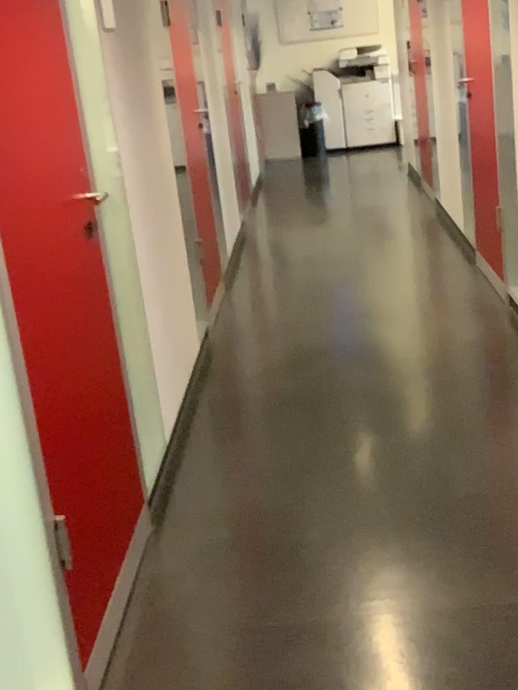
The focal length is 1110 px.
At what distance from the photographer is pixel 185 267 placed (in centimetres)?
493

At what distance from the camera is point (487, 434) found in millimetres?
3873

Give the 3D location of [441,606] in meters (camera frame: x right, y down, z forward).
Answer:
(0.46, 0.66, 2.79)

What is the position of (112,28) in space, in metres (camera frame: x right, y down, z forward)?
(-0.51, -1.11, 3.93)

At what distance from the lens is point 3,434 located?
2.20 m

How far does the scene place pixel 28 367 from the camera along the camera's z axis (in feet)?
8.14

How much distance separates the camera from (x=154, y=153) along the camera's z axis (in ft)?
14.7

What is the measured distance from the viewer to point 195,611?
116 inches

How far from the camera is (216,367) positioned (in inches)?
196

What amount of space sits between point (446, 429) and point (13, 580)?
217cm

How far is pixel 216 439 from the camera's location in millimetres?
4142

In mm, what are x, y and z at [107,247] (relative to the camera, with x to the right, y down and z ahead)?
(-435, -282, 3227)

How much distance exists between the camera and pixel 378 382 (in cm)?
456
